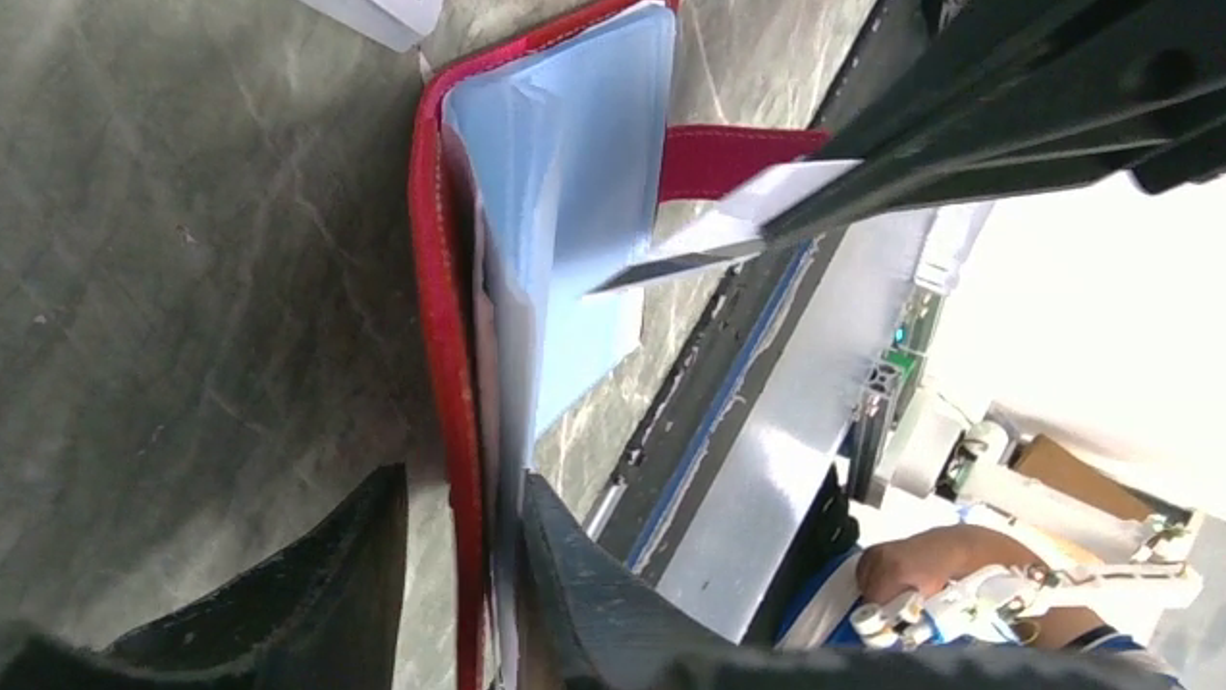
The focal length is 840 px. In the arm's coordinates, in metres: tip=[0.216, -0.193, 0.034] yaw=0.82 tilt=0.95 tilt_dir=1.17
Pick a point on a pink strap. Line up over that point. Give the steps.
Pink strap: at (716, 155)
Going straight down, the gripper lands at: (343, 424)
Gap right in the image ≈ 0.114 m
Gap up in the image ≈ 0.029 m
Image right, in the arm's axes = (cos(yaw), sin(yaw)) = (cos(0.82), sin(0.82)) = (0.682, 0.731)
Image up, in the arm's axes = (-sin(yaw), cos(yaw)) = (-0.731, 0.682)
Move = gap right × image right + gap up × image up = 0.114 × (0.682, 0.731) + 0.029 × (-0.731, 0.682) = (0.057, 0.103) m
New position = tip + move = (0.216, -0.193) + (0.057, 0.103) = (0.273, -0.090) m
Distance to move = √(0.057² + 0.103²) = 0.118 m
Lined up already (within 0.02 m)? 0.118 ≥ 0.02, so no
